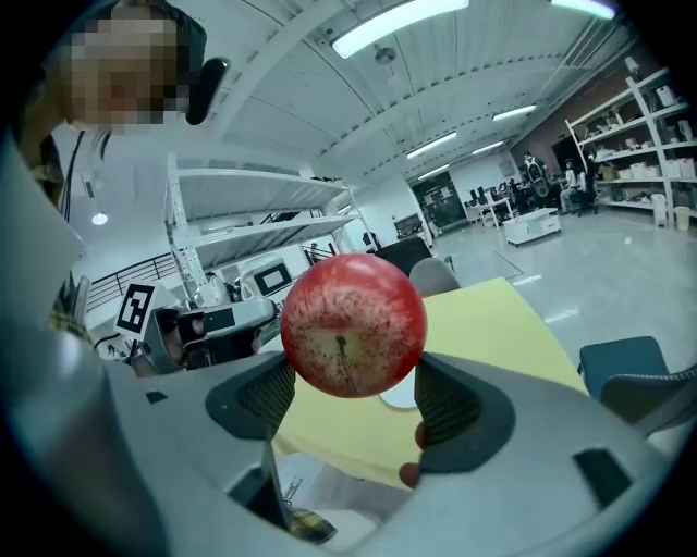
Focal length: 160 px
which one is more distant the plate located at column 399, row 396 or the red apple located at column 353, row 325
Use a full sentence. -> Comparing how far the plate located at column 399, row 396 and the red apple located at column 353, row 325 are from the camera, the farther is the plate.
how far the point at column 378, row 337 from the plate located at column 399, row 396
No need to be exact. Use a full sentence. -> The point at column 378, row 337 and the plate located at column 399, row 396 are 33 cm apart.
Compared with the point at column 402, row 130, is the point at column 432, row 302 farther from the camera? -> no
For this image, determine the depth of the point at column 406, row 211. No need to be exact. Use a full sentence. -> The camera's distance to the point at column 406, row 211 comes out to 445 cm.
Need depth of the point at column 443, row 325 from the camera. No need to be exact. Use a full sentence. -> From the viewpoint of this photo, the point at column 443, row 325 is 45 cm away.
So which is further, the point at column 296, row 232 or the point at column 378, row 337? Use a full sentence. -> Of the point at column 296, row 232 and the point at column 378, row 337, the more remote from the camera is the point at column 296, row 232.
